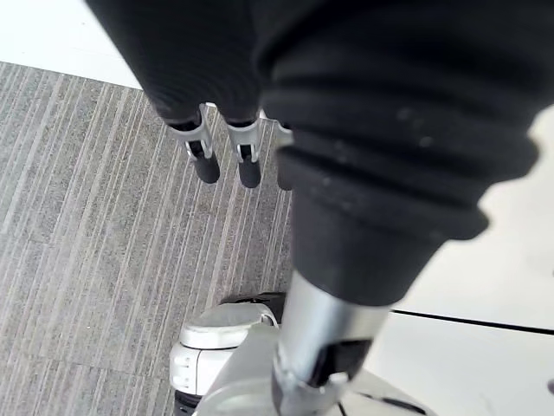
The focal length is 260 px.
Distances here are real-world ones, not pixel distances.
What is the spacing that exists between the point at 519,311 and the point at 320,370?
0.554 feet

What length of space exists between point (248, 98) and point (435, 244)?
3.29 inches

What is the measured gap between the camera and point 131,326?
1.839 feet

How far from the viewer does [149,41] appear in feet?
0.239

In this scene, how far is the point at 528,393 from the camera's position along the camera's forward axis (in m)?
0.152

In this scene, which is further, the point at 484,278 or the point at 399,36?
the point at 484,278

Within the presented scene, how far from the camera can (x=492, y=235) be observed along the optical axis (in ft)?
0.643

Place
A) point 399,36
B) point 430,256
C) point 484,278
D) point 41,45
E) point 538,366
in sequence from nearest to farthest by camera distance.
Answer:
point 399,36 < point 430,256 < point 538,366 < point 484,278 < point 41,45

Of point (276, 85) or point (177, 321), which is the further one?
point (177, 321)

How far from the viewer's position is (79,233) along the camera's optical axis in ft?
1.910

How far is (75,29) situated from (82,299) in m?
0.552

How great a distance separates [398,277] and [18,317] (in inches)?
30.71

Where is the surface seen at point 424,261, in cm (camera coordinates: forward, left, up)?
(6.6, -3.5, -1.2)

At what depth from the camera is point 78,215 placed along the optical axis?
0.589 metres

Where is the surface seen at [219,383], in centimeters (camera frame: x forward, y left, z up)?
(16.8, 4.3, -11.0)

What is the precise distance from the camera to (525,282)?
0.546 feet

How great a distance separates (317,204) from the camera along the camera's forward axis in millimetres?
61

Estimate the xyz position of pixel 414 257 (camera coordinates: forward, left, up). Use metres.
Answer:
(0.063, -0.031, -0.011)

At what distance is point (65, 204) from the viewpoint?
23.23 inches

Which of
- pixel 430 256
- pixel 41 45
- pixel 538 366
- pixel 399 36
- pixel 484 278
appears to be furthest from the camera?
pixel 41 45

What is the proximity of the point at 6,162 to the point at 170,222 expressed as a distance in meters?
0.395

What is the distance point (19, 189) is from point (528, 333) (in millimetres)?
870

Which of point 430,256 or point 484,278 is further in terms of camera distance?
point 484,278
